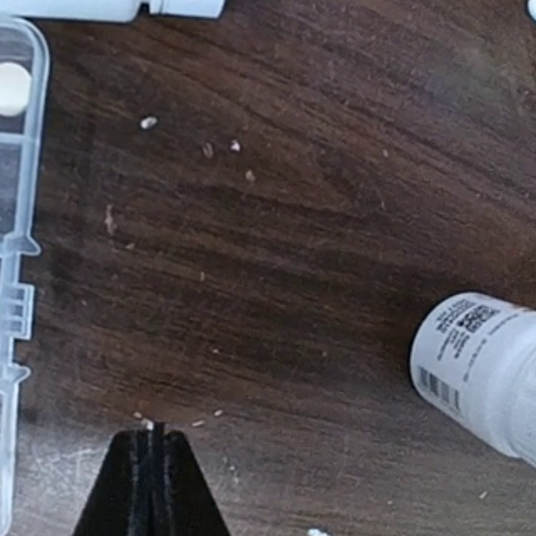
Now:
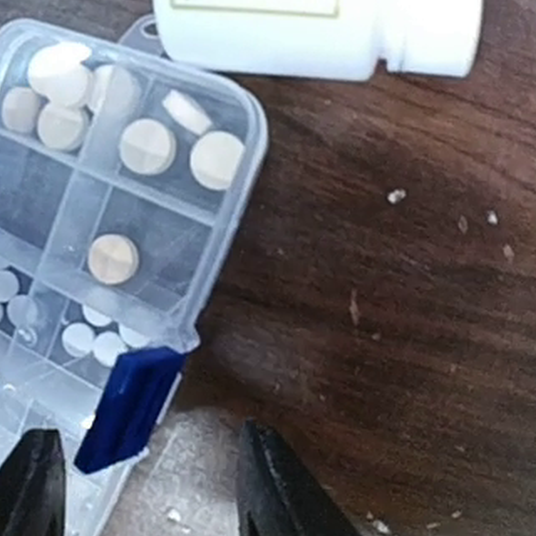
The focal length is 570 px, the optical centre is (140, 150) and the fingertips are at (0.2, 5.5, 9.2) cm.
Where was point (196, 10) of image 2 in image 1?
out of view
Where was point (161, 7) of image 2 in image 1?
out of view
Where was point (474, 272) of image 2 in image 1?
[218, 192]
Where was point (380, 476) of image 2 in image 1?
[143, 376]
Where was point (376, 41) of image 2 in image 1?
out of view
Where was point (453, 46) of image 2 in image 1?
out of view
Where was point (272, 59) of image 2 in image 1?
[47, 4]
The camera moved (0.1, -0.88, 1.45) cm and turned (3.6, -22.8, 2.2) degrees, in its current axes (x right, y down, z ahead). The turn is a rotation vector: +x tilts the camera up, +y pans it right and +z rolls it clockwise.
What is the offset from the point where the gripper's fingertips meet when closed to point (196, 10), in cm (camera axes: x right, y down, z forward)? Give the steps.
Match in image 1: out of view, so can't triangulate
Depth ~ 9.7 cm
Right of the camera = (x - centre x) * depth / focal length = (196 - 140) * 9.7 / 570 = 1.0 cm
Down from the camera = (y - centre y) * depth / focal length = (10 - 150) * 9.7 / 570 = -2.4 cm
Offset = (right, down, depth) - fingertips = (1.0, -2.4, 9.7) - (0.2, 5.5, 9.2) = (0.8, -7.9, 0.5) cm
Is that point where the fingertips would close? no
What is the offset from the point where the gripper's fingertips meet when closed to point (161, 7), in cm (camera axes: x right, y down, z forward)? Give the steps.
Match in image 1: out of view, so can't triangulate
Depth ~ 10.0 cm
Right of the camera = (x - centre x) * depth / focal length = (161 - 140) * 10.0 / 570 = 0.4 cm
Down from the camera = (y - centre y) * depth / focal length = (7 - 150) * 10.0 / 570 = -2.5 cm
Offset = (right, down, depth) - fingertips = (0.4, -2.5, 10.0) - (0.2, 5.5, 9.2) = (0.2, -8.0, 0.8) cm
Is that point where the fingertips would close? no
